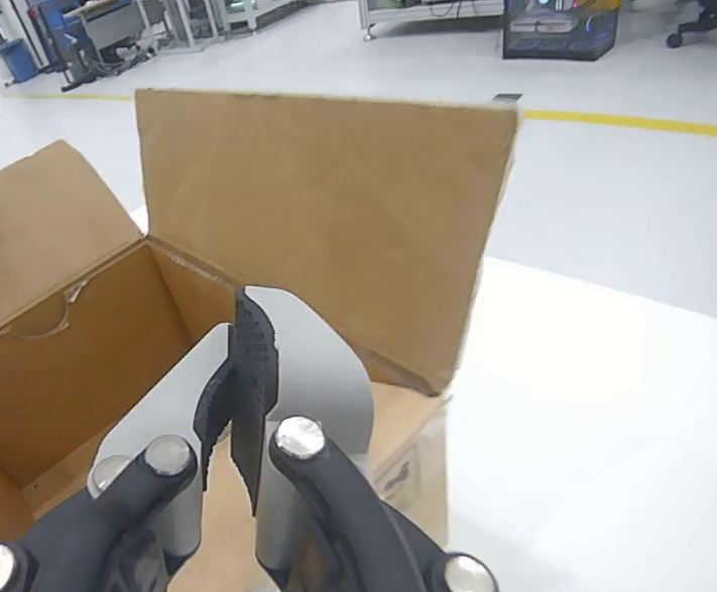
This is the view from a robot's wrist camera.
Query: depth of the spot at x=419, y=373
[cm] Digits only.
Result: 24.0
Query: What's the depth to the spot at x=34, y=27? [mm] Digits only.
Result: 4372
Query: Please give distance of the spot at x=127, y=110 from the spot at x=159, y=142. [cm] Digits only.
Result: 377.8
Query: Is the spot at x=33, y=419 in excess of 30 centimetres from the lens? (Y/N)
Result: Y
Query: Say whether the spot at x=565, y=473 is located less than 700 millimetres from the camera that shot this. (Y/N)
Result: Y
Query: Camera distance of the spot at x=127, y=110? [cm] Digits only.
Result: 349.4
